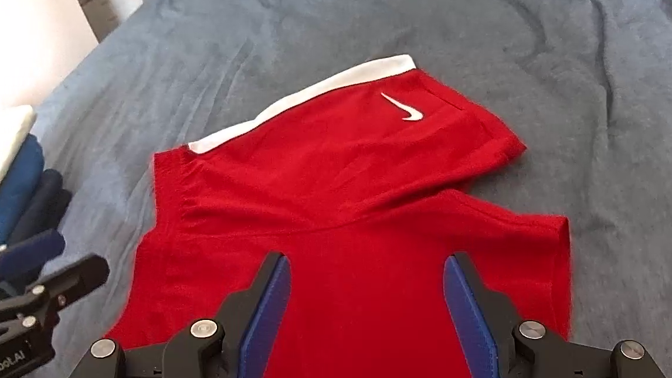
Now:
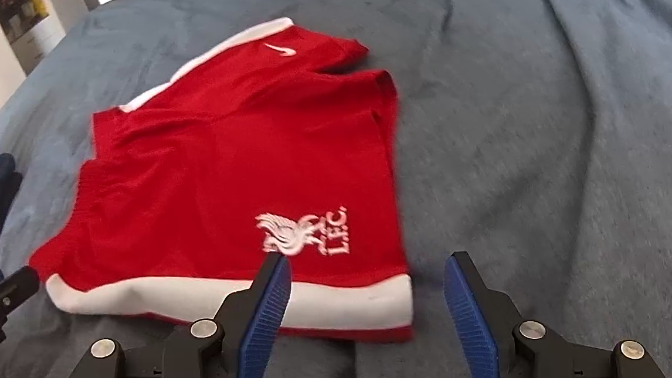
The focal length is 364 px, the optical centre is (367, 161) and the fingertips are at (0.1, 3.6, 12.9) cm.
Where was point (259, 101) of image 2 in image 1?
[386, 217]
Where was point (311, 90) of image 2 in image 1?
[465, 227]
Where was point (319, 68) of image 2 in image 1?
[465, 172]
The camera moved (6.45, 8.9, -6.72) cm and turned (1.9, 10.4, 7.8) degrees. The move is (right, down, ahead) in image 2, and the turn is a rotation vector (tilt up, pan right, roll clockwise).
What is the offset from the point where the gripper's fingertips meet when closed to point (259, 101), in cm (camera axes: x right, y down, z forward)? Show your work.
Match in image 1: (386, 217)
Lens distortion: small
Without the rotation = (386, 217) rotated by (-1.9, -10.4, -7.8) degrees = (328, 231)
Parallax in y = 231 − 101 = 130 px
Pixels from centre = 231 − 161 = 70 px
Depth = (focal length × move down − pixels from centre × move ahead) / parallax = (364 × 8.9 − 70 × (-6.72)) / 130 = (3239.6 − (-470.4)) / 130 = 3710 / 130 = 28.5 cm
Right of the camera ≈ -8.8 cm
Down from the camera ≈ -4.9 cm
Offset = (right, down, depth) − fingertips = (-8.8, -4.9, 28.5) − (0.1, 3.6, 12.9) = (-8.9, -8.5, 15.6) cm
Would closing now pinch that exact spot? no
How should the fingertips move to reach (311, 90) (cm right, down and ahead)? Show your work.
Match in image 1: (465, 227)
Lens distortion: small
Without the rotation = (465, 227) rotated by (-1.9, -10.4, -7.8) degrees = (406, 228)
Parallax in y = 228 − 90 = 138 px
Pixels from centre = 228 − 161 = 67 px
Depth = (focal length × move down − pixels from centre × move ahead) / parallax = (364 × 8.9 − 67 × (-6.72)) / 138 = (3239.6 − (-450.24)) / 138 = 3689.84 / 138 = 26.7 cm
Right of the camera ≈ -4.3 cm
Down from the camera ≈ -5.3 cm
Offset = (right, down, depth) − fingertips = (-4.3, -5.3, 26.7) − (0.1, 3.6, 12.9) = (-4.4, -8.9, 13.8) cm
Would closing now pinch that exact spot? no
